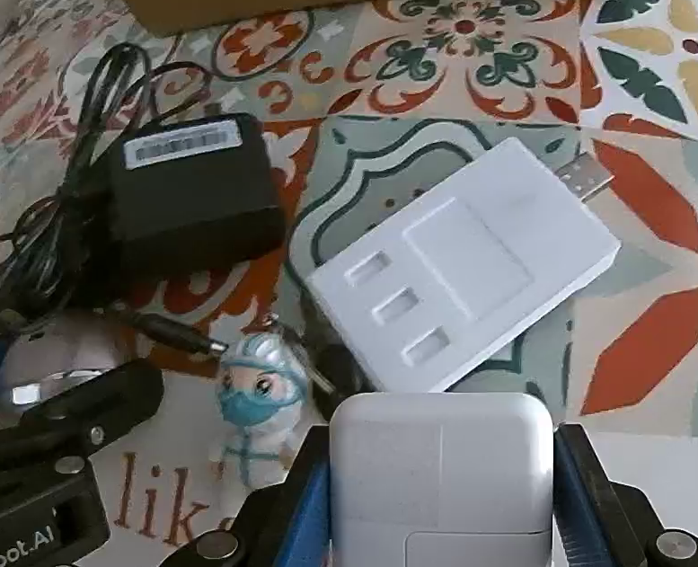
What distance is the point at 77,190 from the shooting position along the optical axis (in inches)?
6.64

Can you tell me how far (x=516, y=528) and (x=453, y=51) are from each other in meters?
0.175

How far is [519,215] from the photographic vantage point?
14.7 centimetres

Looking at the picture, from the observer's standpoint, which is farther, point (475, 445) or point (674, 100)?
point (674, 100)

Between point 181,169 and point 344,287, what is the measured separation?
0.064 meters

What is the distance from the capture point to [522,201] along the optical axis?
148mm

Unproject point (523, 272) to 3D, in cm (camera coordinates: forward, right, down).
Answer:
(14.1, 4.6, -0.3)

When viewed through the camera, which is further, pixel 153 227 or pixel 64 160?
pixel 64 160

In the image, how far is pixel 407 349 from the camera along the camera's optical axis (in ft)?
0.466

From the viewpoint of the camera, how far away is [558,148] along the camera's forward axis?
16.9 cm

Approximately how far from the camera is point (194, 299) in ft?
0.616

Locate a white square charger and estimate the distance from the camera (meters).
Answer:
(441, 502), 0.094 meters

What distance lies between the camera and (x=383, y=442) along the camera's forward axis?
101 mm

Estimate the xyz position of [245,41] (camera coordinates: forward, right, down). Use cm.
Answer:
(23.7, -5.1, -11.1)

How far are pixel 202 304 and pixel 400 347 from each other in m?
0.078

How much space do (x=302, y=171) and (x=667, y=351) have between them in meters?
0.135

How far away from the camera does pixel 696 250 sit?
0.144 m

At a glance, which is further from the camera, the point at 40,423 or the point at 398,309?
the point at 398,309
